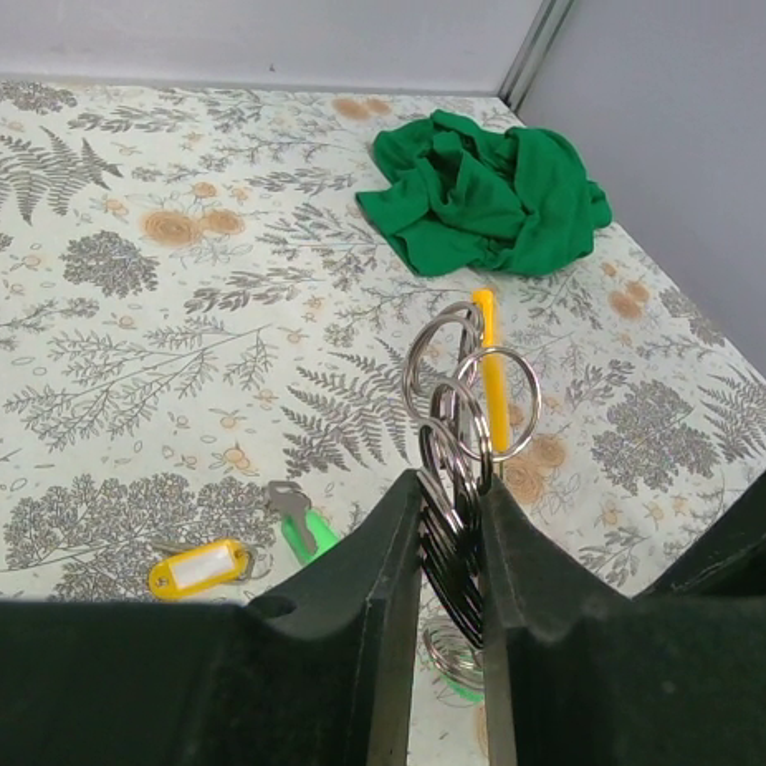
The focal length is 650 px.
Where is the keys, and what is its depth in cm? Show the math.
Location: (196, 571)
Endpoints: (153, 569), (252, 569)
Size in the image = 252 - 153 = 99 px
Physical size ~ 4.9 cm
Depth = focal length * physical size / size in the image = 650 * 4.9 / 99 = 32.2 cm
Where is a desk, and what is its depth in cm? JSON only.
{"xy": [81, 356], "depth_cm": 38.1}
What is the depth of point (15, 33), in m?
0.505
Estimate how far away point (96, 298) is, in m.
0.409
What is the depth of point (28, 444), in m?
0.338
